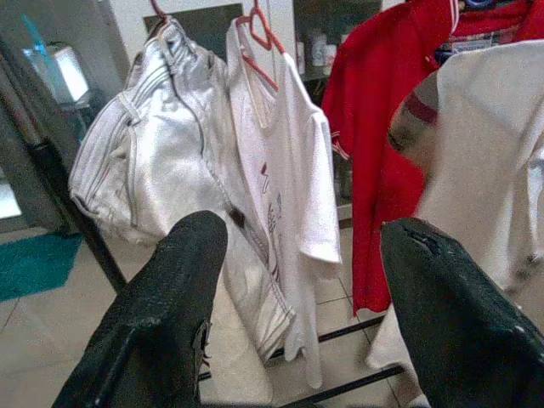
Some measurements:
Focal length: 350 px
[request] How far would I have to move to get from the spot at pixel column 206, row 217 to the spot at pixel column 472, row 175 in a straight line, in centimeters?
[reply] ~33.5cm
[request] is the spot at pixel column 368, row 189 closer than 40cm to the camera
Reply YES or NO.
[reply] NO
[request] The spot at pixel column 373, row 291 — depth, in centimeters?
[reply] ~76.8cm
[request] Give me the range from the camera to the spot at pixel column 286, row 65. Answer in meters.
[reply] ~0.327m
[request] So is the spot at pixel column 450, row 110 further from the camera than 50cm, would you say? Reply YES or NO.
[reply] NO
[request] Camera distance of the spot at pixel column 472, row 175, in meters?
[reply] ~0.346m
